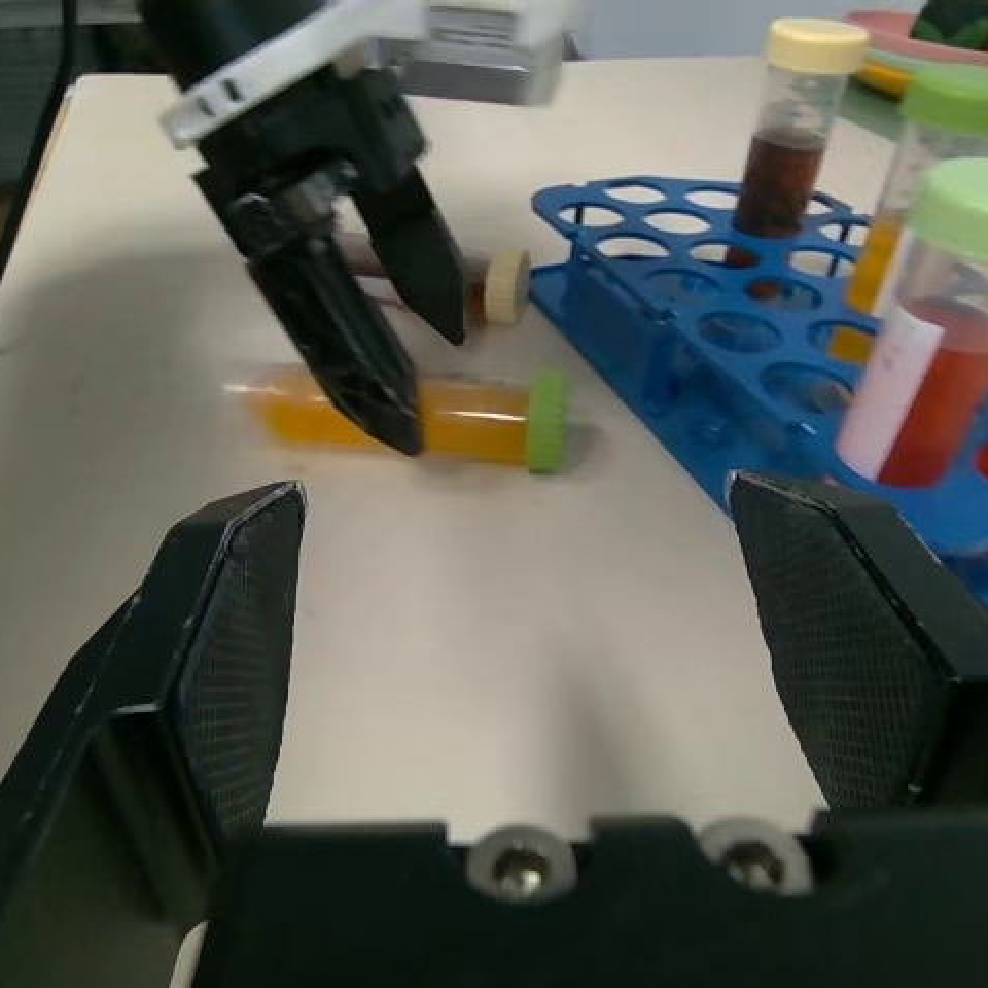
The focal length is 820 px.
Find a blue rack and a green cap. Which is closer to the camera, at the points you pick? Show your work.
Blue rack: pixel (713, 348), depth ~ 25.1 cm
Green cap: pixel (978, 101), depth ~ 22.6 cm
Comparison: 22.6 < 25.1
Closer to the camera: green cap
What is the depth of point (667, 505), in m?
0.255
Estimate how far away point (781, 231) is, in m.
0.315
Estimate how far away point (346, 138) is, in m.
0.222
